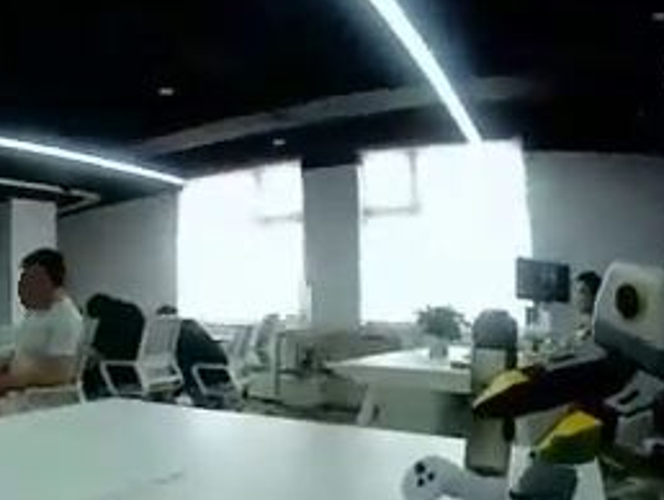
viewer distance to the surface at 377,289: 5.19 m.
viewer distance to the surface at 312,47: 3.60 m.
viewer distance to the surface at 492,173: 4.88 m.
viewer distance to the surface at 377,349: 5.02 m.
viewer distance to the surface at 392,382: 2.52 m.
